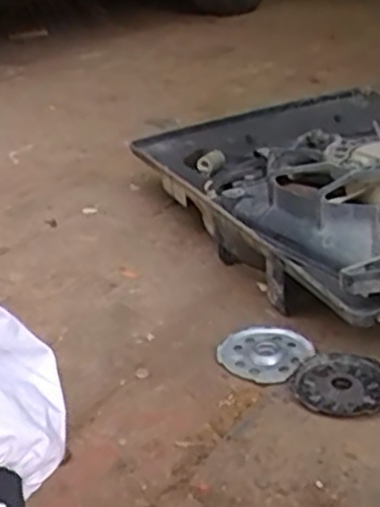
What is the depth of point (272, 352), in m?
0.821
